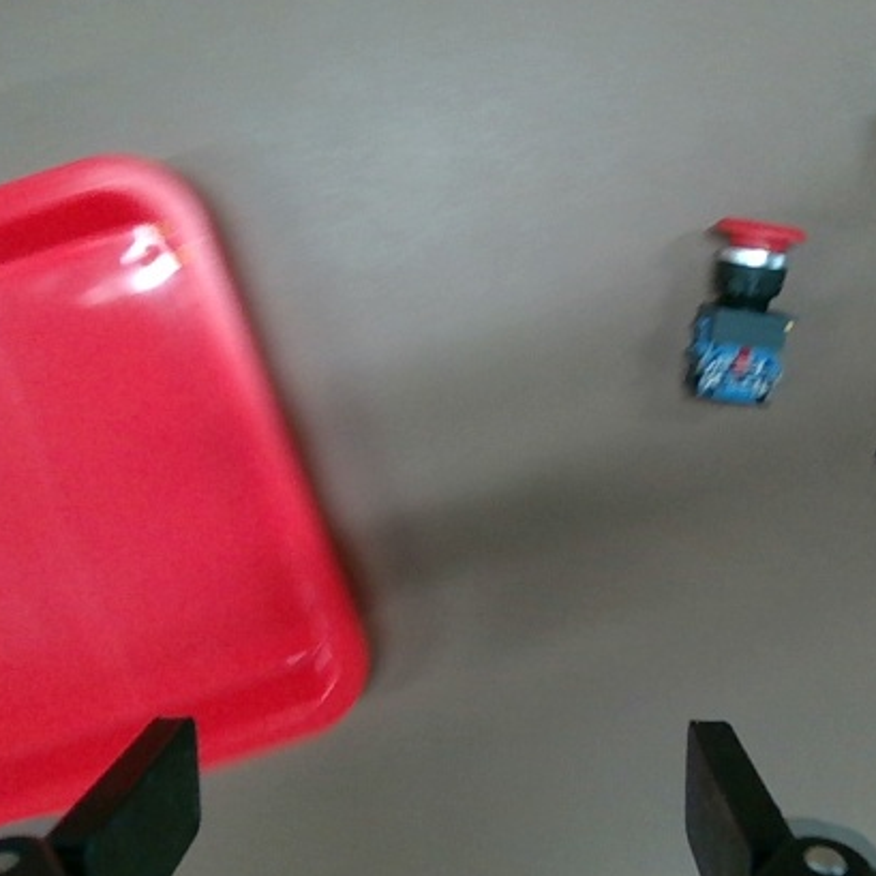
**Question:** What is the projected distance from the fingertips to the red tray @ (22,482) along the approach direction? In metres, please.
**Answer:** Looks like 0.210 metres.

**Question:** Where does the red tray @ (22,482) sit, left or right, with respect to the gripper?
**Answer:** I'm going with left.

